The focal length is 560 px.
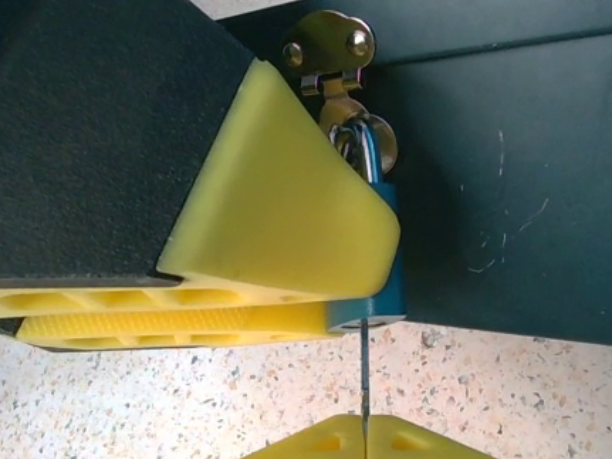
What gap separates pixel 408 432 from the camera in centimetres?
8.2

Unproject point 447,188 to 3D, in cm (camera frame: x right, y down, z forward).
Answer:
(2.9, -0.8, 11.2)

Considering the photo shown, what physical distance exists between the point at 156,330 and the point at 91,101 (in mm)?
46

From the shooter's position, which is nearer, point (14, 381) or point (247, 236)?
point (247, 236)

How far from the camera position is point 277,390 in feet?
0.76

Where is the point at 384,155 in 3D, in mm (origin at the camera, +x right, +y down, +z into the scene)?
(16, -15, 114)

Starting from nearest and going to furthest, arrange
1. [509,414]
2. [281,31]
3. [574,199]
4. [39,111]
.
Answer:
[39,111] < [574,199] < [281,31] < [509,414]

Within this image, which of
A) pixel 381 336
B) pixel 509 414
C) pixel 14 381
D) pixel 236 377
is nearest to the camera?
pixel 509 414

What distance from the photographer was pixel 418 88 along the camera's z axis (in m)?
0.11

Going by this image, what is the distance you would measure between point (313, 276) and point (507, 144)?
1.85 inches

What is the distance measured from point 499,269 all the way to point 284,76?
2.49 inches

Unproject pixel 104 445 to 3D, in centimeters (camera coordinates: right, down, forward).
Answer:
(-9.3, 10.0, 26.4)

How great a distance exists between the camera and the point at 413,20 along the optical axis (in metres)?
0.11

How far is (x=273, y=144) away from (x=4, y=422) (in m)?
0.30

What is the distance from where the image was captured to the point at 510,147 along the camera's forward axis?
0.337 feet

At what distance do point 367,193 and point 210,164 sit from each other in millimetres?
27

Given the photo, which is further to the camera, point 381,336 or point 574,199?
point 381,336

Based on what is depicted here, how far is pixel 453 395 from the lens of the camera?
0.19 meters

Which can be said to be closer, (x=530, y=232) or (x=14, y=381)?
(x=530, y=232)

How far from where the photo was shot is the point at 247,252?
8.0cm

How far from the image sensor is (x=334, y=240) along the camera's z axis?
0.291 ft

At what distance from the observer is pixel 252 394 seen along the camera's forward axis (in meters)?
0.24
